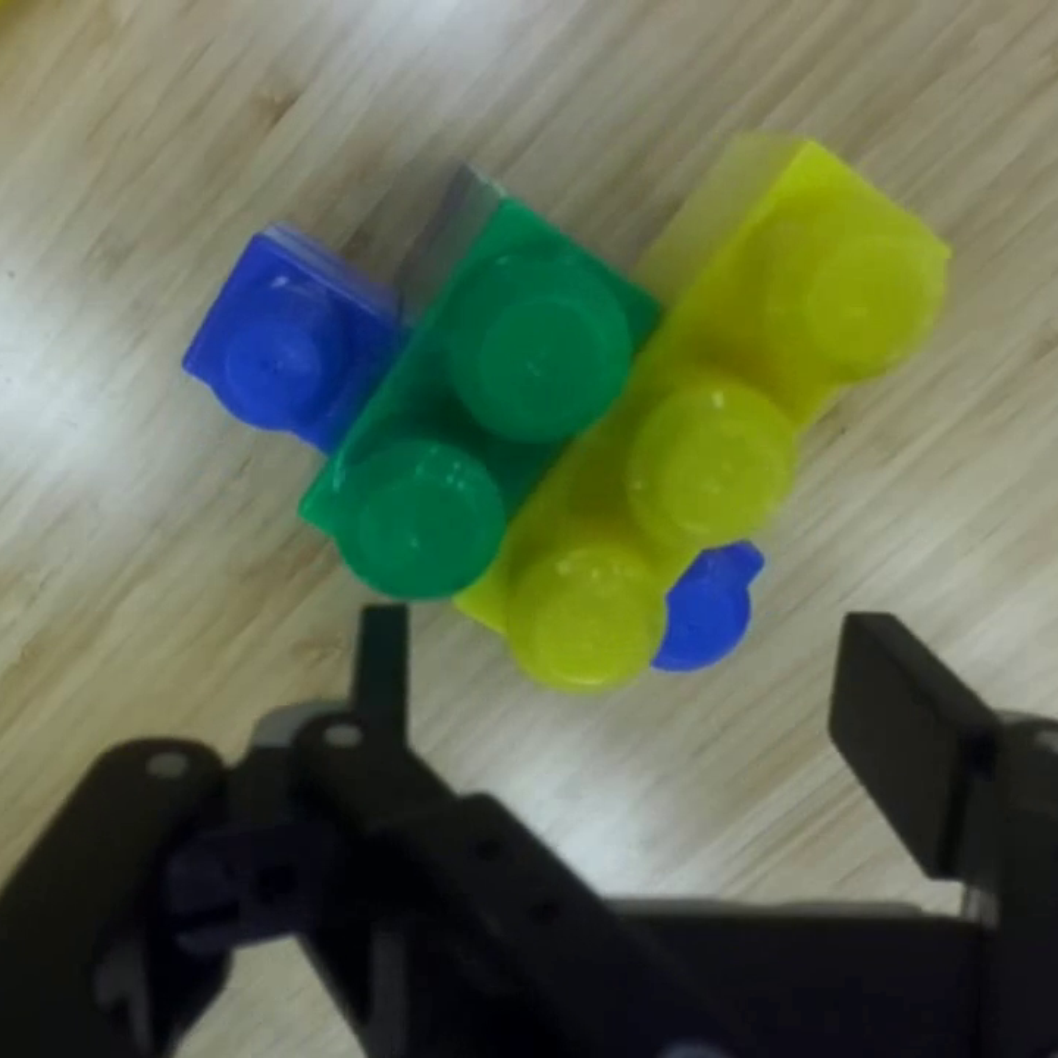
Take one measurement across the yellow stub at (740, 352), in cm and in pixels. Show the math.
Actual size ≈ 8.7 cm
Opposite edges: (510, 643), (871, 188)
Size in the image = sqrt((871 - 510)^2 + (643 - 188)^2) = 581 px
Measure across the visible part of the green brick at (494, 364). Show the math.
Actual size ≈ 6.2 cm
Opposite edges: (370, 586), (566, 238)
Size in the image = sqrt((566 - 370)^2 + (586 - 238)^2) = 399 px
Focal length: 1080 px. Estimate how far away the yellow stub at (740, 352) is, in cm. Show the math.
Distance = focal length * actual size / size in the image = 1080 * 8.7 / 581 = 16.2 cm
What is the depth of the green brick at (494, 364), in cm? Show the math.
Distance = focal length * actual size / size in the image = 1080 * 6.2 / 399 = 16.8 cm
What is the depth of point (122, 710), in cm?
32.5
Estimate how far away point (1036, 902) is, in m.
0.088
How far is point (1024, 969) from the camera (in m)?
0.078
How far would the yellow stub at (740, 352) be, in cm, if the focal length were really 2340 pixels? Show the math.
Distance = focal length * actual size / size in the image = 2340 * 8.7 / 581 = 35.0 cm
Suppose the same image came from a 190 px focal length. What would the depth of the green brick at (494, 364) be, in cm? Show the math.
Distance = focal length * actual size / size in the image = 190 * 6.2 / 399 = 3.0 cm
